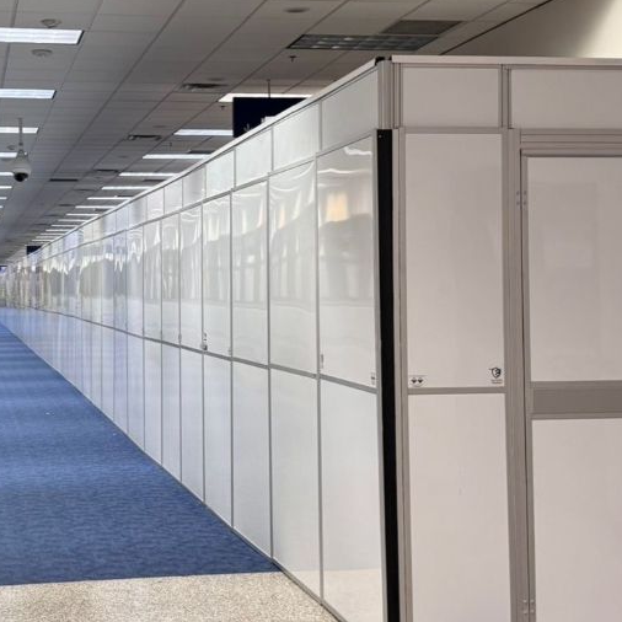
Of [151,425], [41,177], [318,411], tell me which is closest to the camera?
[318,411]

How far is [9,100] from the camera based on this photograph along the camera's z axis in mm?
13896

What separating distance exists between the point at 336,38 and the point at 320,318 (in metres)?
5.66

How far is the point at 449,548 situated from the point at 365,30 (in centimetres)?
667

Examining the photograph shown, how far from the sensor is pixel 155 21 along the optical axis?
1017 cm

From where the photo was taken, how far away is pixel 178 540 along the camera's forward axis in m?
7.74

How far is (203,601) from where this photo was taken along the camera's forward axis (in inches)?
239

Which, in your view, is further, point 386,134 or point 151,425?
point 151,425

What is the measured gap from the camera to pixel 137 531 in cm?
798

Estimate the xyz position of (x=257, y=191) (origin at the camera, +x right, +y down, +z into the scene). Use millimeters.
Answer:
(-309, -693, 7254)

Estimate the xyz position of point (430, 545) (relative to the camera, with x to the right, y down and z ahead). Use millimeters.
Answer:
(478, 932, 5079)

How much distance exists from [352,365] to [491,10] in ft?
18.2

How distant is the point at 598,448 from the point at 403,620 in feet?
3.48

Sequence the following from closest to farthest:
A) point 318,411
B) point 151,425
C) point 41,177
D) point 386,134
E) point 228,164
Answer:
point 386,134
point 318,411
point 228,164
point 151,425
point 41,177

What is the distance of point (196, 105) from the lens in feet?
47.5

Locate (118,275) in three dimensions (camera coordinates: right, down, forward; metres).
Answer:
(-2.11, -0.38, 13.79)

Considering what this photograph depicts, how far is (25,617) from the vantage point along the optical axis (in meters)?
5.75

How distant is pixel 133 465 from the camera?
36.5ft

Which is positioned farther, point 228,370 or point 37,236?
point 37,236

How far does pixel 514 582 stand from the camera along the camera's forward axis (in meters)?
5.13

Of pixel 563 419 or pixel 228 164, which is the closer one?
pixel 563 419

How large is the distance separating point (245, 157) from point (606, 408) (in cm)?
316

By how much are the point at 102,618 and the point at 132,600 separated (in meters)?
0.37
